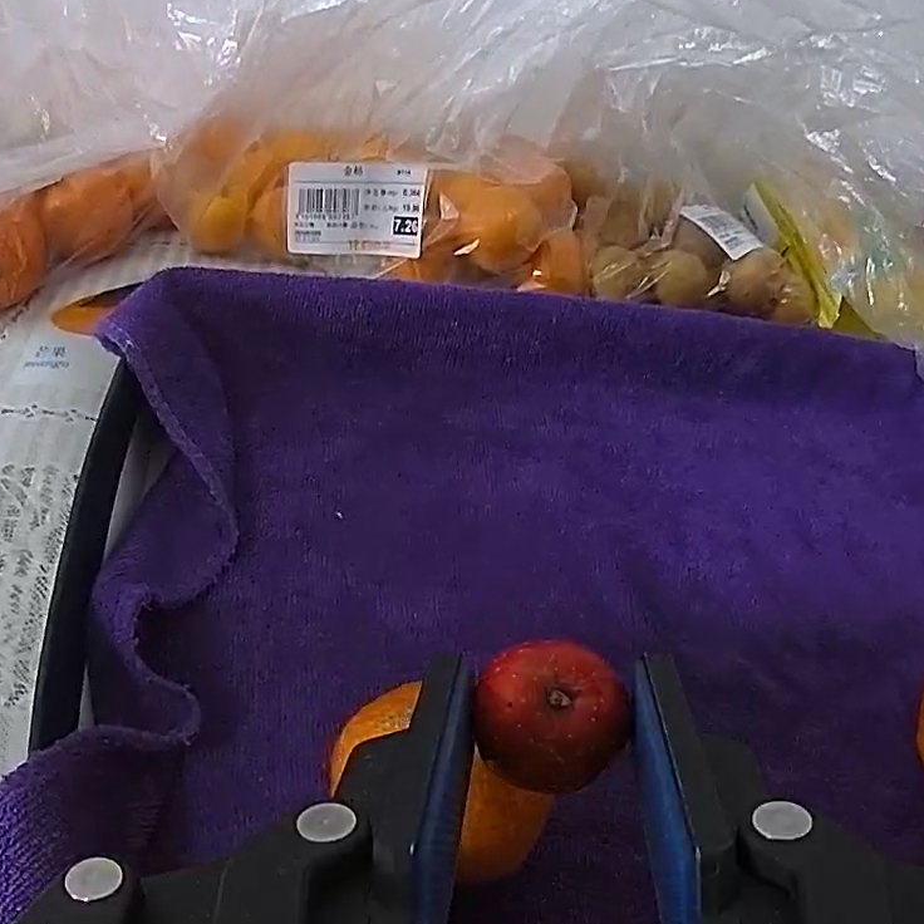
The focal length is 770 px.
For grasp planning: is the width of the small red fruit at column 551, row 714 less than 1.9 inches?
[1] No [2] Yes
[2]
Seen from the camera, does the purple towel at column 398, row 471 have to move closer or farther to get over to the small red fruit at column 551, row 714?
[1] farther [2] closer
[2]
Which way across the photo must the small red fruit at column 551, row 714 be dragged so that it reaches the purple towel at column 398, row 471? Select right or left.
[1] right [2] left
[2]
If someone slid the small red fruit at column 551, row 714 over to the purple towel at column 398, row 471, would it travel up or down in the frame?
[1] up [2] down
[1]
